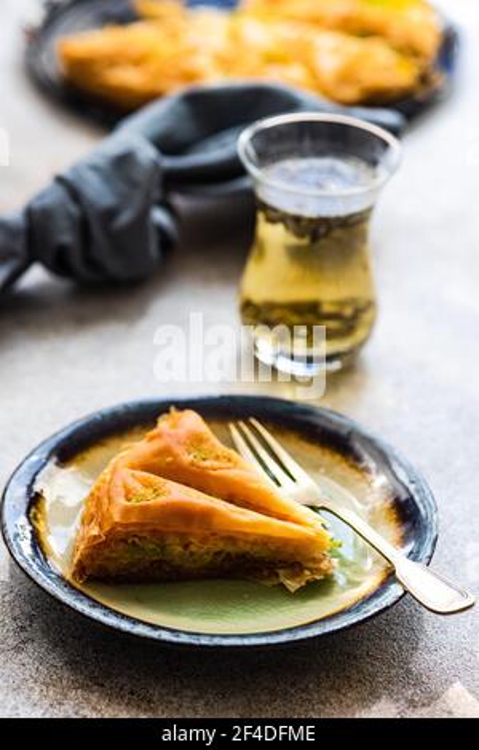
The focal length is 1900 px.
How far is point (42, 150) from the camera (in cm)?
91.0
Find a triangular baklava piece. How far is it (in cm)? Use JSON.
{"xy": [187, 535], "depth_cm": 60.8}
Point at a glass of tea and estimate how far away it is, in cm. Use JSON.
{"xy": [312, 235], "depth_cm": 72.6}
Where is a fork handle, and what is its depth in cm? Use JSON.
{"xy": [411, 570], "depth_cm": 60.8}
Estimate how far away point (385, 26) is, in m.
0.969
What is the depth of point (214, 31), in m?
0.957
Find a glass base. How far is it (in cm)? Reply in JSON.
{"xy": [300, 361], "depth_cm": 74.8}
